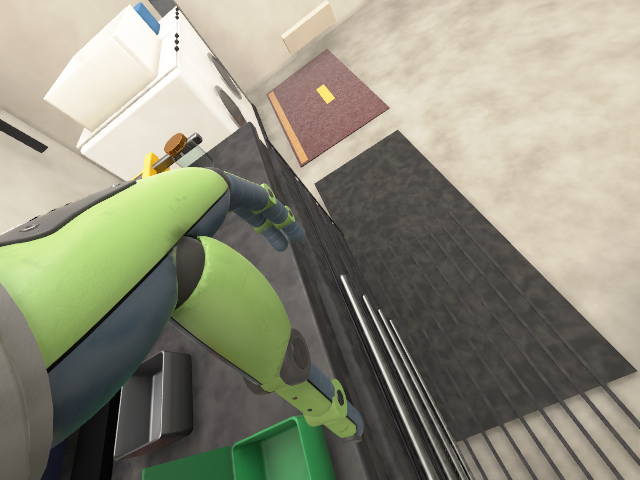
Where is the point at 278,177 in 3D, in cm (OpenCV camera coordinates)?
(-12.1, -18.3, 77.5)

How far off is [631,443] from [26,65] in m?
4.38

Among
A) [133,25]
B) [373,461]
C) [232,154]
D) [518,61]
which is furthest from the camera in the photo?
[518,61]

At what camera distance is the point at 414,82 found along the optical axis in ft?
6.30

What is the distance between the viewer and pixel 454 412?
0.99 meters

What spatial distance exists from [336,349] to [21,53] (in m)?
3.61

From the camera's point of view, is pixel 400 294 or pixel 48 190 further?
pixel 48 190

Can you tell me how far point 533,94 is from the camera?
1458mm

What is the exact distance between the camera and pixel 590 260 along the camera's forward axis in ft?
3.38

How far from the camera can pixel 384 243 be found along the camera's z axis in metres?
1.43

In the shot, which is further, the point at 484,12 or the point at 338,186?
the point at 484,12

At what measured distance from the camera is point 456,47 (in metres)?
1.89

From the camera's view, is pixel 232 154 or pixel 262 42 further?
pixel 262 42

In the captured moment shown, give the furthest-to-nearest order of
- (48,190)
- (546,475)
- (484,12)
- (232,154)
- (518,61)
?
(48,190) > (484,12) > (518,61) > (546,475) > (232,154)

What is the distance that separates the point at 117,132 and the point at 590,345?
2.23 m

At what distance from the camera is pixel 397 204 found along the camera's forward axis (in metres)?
1.50

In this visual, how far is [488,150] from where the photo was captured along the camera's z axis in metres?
1.43

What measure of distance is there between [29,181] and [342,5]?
340.6cm

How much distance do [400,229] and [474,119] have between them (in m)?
0.81

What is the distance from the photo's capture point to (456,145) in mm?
1528

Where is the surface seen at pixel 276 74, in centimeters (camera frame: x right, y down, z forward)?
(-48.7, -185.3, 297.1)

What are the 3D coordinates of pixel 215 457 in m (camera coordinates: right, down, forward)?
(-0.122, 0.254, 0.310)

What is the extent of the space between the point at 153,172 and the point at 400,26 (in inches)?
100.29
